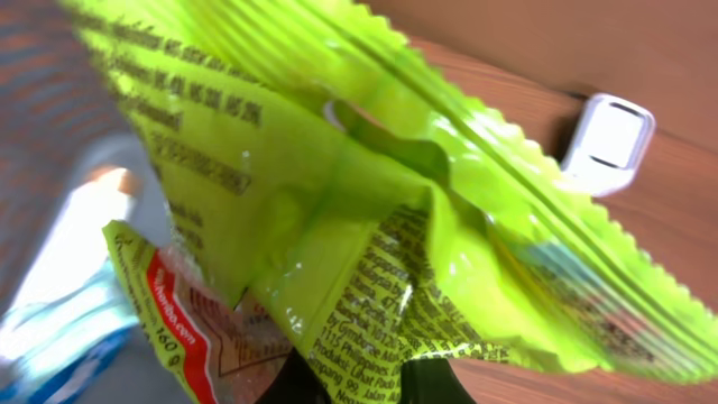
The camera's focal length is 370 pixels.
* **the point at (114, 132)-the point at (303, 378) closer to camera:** The point at (303, 378)
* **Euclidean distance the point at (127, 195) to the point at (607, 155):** 620 mm
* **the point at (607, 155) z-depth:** 505 mm
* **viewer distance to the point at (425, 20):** 553 mm
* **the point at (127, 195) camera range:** 410 mm
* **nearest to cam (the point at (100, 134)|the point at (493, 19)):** The point at (100, 134)
